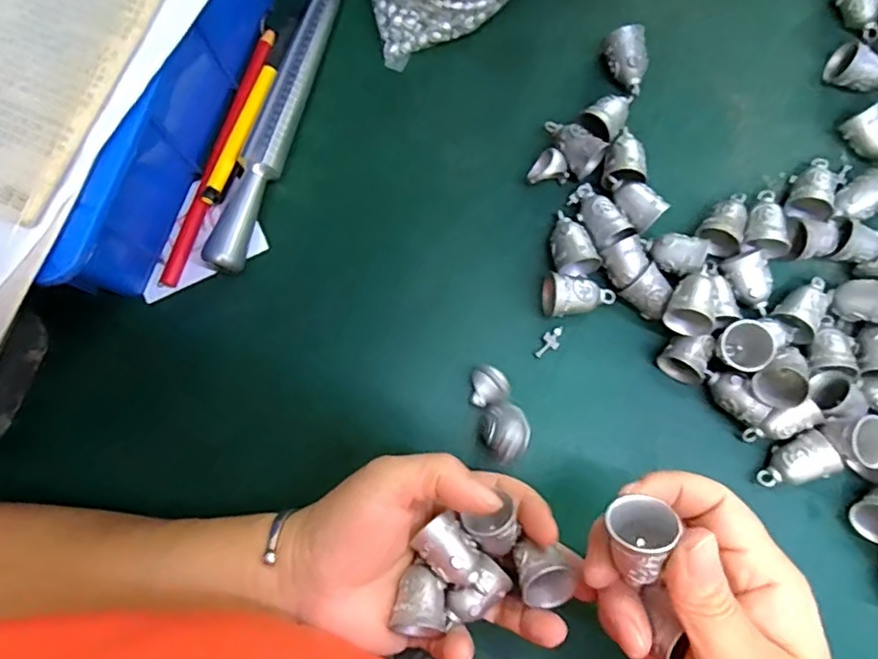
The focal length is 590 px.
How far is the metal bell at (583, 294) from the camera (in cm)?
32.0
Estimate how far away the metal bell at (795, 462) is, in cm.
30.8
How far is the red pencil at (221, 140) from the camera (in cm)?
33.4
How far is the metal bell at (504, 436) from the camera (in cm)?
30.6
